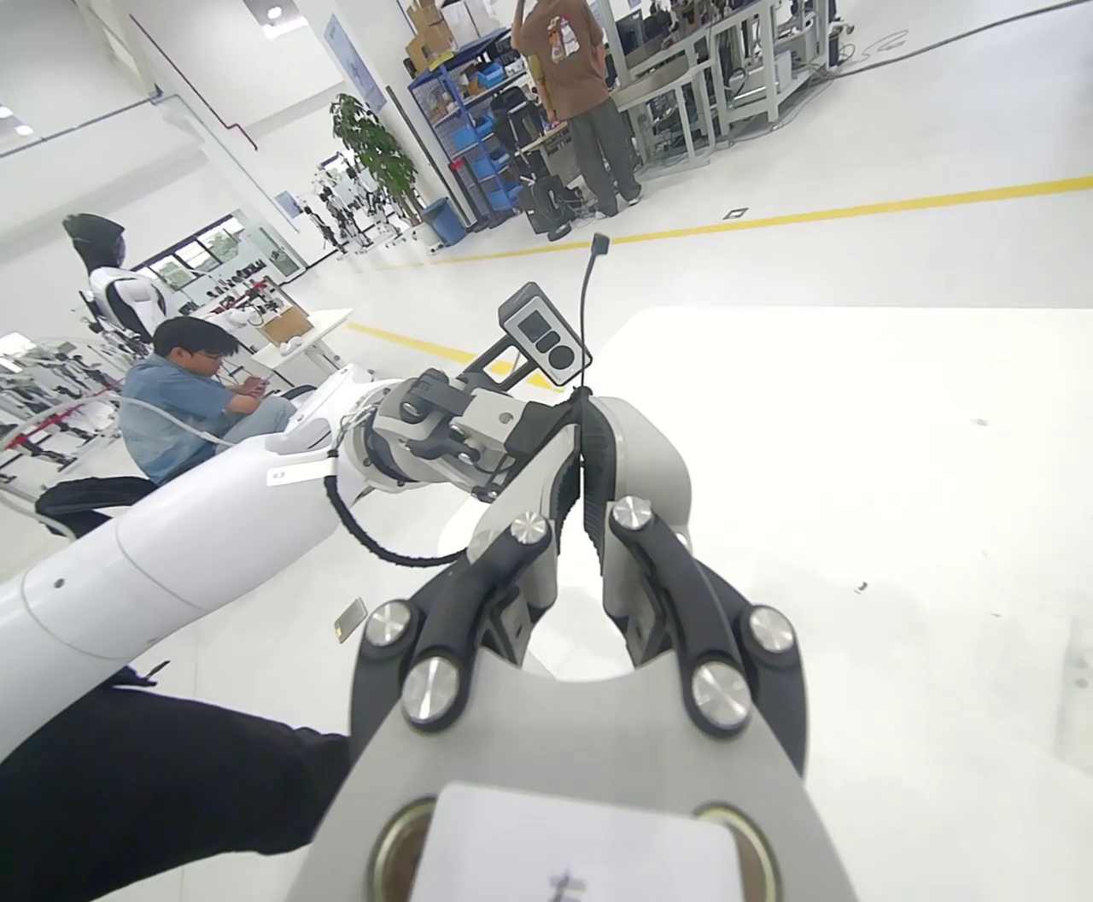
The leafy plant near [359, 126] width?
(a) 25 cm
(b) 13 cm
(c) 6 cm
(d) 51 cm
d
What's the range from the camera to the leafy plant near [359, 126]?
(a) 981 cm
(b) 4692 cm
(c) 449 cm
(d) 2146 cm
c
